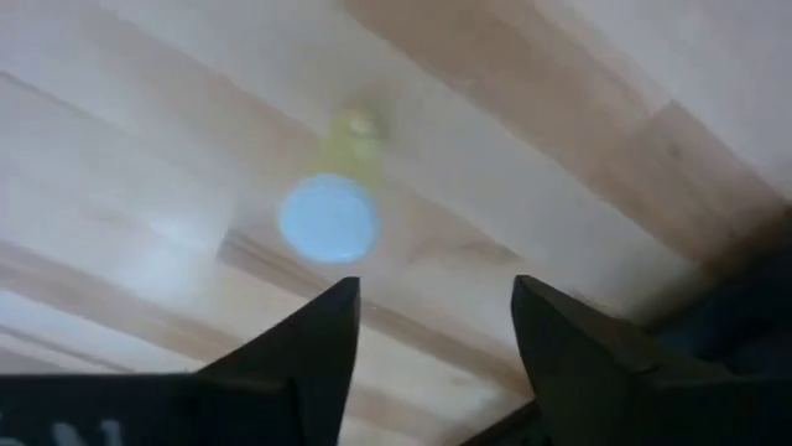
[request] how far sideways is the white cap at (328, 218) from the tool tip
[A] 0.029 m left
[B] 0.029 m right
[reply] A
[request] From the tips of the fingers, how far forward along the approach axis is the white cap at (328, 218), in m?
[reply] 0.006 m
